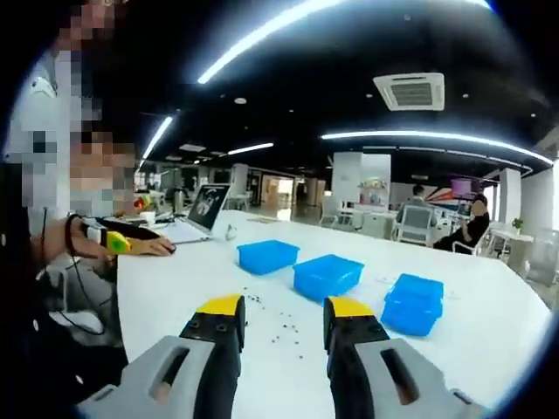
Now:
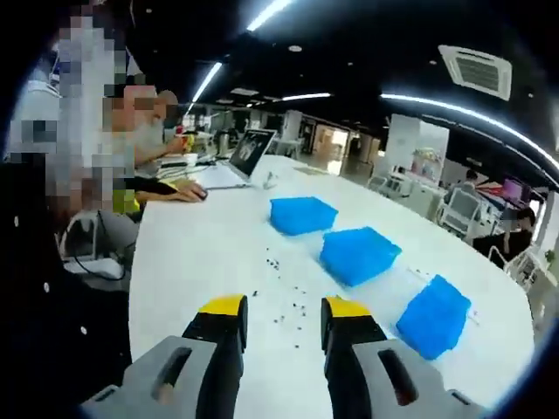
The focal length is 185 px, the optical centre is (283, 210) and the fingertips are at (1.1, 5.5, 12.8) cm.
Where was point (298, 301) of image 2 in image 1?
[287, 323]
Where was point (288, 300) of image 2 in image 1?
[278, 324]
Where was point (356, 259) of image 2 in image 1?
[327, 281]
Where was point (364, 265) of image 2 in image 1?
[335, 285]
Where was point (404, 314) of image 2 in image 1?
[384, 309]
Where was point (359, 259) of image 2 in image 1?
[329, 281]
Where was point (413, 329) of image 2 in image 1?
[396, 318]
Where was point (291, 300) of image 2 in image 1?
[280, 323]
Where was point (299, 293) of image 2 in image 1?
[285, 317]
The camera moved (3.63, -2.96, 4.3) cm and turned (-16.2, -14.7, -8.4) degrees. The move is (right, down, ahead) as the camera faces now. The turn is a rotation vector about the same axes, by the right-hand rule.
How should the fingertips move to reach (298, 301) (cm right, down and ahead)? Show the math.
Match in image 1: (287, 323)
Lens distortion: too large to triangulate
Depth by eye ≈ 26.9 cm
Right of the camera ≈ 2.4 cm
Down from the camera ≈ 14.5 cm
Offset = (right, down, depth) - fingertips = (2.4, 14.5, 26.9) - (1.1, 5.5, 12.8) = (1.3, 9.0, 14.1) cm
Would closing now pinch that exact spot? no
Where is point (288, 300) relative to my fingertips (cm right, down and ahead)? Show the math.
Match in image 1: (278, 324)
Lens distortion: too large to triangulate
Depth by eye ≈ 26.8 cm
Right of the camera ≈ 0.9 cm
Down from the camera ≈ 14.2 cm
Offset = (right, down, depth) - fingertips = (0.9, 14.2, 26.8) - (1.1, 5.5, 12.8) = (-0.2, 8.7, 14.0) cm
Would closing now pinch that exact spot? no
